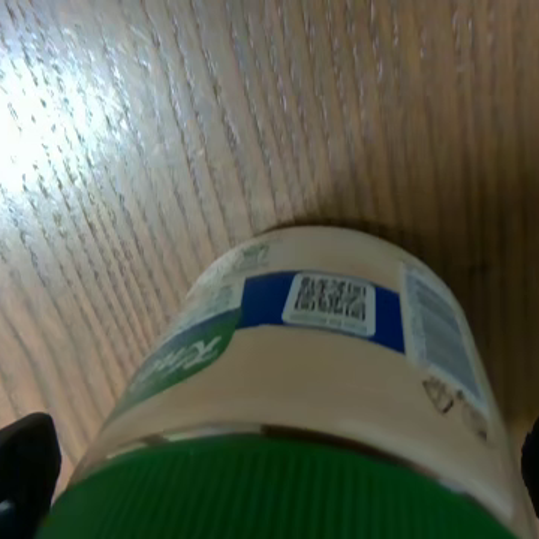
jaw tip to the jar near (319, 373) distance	38 millimetres
